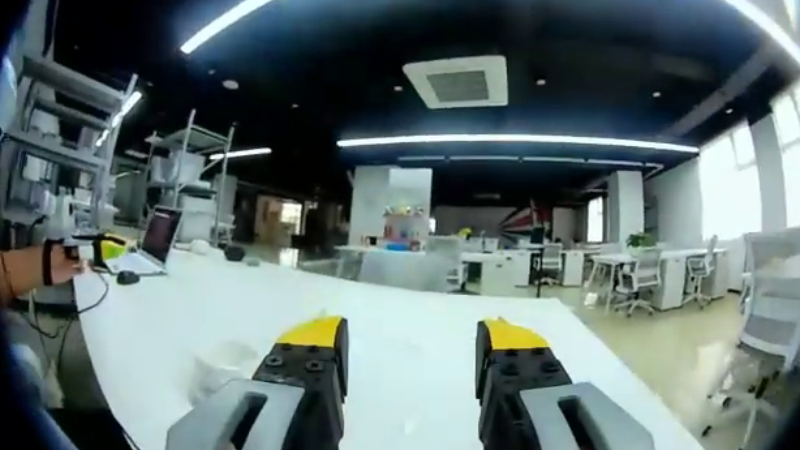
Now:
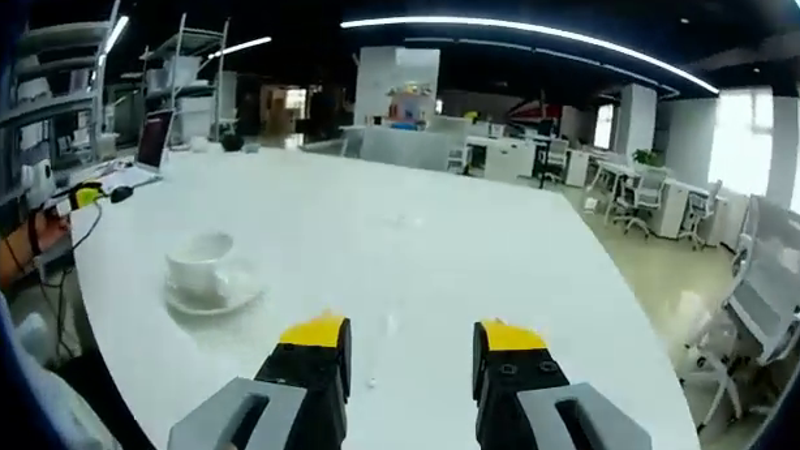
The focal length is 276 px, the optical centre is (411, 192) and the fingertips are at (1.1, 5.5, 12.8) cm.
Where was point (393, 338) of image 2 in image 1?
[408, 437]
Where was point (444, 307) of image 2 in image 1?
[450, 405]
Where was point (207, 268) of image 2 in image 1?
[222, 371]
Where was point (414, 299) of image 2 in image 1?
[424, 404]
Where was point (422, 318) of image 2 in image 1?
[433, 419]
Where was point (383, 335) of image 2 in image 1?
[399, 434]
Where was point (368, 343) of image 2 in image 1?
[387, 439]
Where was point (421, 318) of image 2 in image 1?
[432, 419]
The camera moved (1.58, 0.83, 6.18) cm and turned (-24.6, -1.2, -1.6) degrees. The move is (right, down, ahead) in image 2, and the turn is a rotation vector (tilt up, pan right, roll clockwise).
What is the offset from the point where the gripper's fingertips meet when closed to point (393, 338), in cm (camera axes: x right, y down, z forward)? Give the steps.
In image 1: (408, 437)
Lens distortion: too large to triangulate
Estimated depth: about 27.4 cm
Right of the camera: about -2.0 cm
Down from the camera: about 16.1 cm
From the fingertips = (right, down, depth) - fingertips = (-2.0, 16.1, 27.4) - (1.1, 5.5, 12.8) = (-3.1, 10.6, 14.6) cm
Is that point where the fingertips would close? no
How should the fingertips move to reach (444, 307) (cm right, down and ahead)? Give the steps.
In image 1: (450, 405)
Lens distortion: too large to triangulate
Estimated depth: about 33.6 cm
Right of the camera: about 4.3 cm
Down from the camera: about 14.9 cm
From the fingertips = (right, down, depth) - fingertips = (4.3, 14.9, 33.6) - (1.1, 5.5, 12.8) = (3.2, 9.4, 20.8) cm
Is that point where the fingertips would close? no
